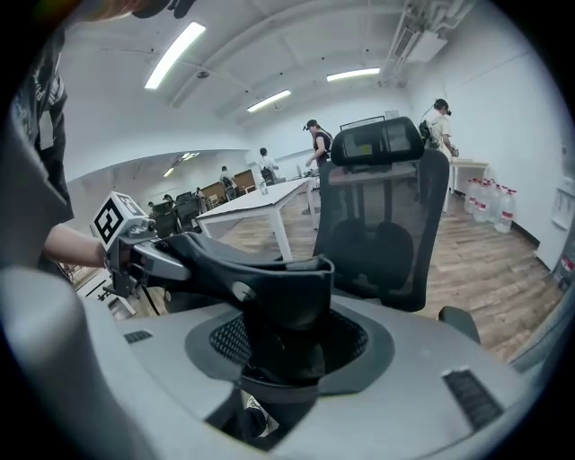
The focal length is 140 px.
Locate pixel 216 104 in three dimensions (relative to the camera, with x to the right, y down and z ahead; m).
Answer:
(-2.127, -3.592, 3.047)

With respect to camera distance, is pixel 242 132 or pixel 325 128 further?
pixel 242 132

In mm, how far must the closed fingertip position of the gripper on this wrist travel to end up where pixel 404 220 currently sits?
489

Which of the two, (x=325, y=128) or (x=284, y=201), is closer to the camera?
(x=284, y=201)

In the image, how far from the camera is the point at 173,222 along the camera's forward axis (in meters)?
1.879

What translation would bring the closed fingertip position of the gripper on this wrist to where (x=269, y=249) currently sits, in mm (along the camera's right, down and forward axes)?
(-246, 311, 1752)

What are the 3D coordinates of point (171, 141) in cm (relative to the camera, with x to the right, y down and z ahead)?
(-274.9, -193.7, 233.0)

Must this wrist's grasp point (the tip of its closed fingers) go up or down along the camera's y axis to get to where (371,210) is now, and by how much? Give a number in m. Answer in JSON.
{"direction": "up", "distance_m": 0.100}

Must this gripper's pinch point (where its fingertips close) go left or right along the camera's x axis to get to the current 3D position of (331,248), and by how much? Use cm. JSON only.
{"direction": "right", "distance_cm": 19.4}

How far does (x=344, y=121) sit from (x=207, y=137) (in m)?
4.196

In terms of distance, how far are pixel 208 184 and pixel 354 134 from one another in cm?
787.7

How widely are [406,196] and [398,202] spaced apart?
1.41 inches

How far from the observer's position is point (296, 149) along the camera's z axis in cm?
447.8

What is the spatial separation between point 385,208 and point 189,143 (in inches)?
166.67

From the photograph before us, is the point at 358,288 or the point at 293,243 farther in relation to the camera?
the point at 293,243

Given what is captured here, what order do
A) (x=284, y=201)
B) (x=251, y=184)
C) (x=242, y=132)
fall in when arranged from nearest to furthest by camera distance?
(x=284, y=201), (x=242, y=132), (x=251, y=184)

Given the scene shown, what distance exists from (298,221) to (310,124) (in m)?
1.773

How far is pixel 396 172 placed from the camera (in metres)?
0.394

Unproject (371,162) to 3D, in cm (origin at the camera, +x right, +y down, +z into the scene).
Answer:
(33.3, -24.1, 46.1)

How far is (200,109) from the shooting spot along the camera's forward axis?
113.47 inches

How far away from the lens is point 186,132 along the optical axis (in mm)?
2644

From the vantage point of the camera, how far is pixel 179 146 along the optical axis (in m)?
2.541

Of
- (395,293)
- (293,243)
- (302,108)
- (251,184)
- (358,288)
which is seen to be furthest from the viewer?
(251,184)

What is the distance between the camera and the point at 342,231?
0.534 metres

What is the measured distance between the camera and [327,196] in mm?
599

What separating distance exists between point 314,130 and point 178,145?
124.93 inches

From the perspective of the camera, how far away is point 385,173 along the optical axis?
1.387 ft
